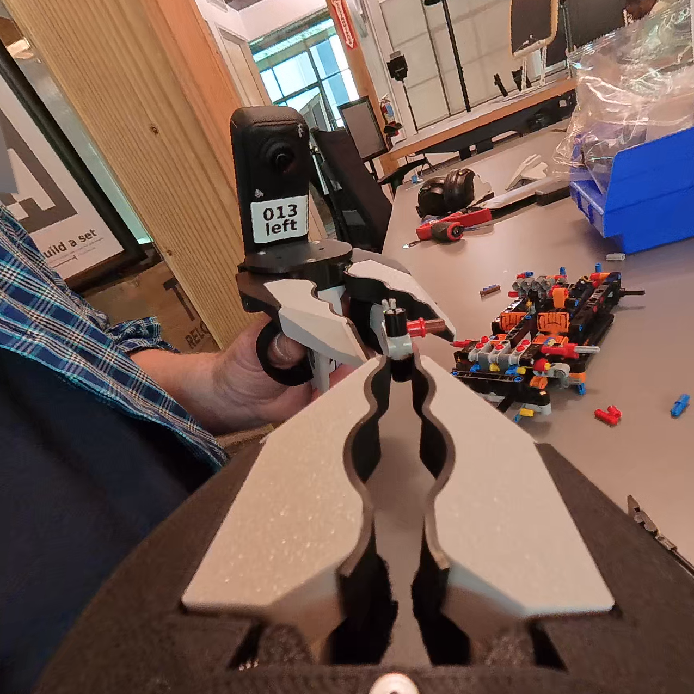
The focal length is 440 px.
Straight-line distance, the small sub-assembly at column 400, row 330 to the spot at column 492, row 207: 29 inches.
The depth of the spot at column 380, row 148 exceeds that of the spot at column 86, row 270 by 82 inches.
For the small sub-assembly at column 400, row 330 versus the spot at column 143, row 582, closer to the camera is the spot at column 143, row 582.
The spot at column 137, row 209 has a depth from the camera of 29 inches.
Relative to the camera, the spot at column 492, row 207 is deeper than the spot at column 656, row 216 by 15 inches.
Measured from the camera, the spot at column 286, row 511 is 3 inches away.
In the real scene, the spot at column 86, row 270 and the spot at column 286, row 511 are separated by 30 inches, point to point.
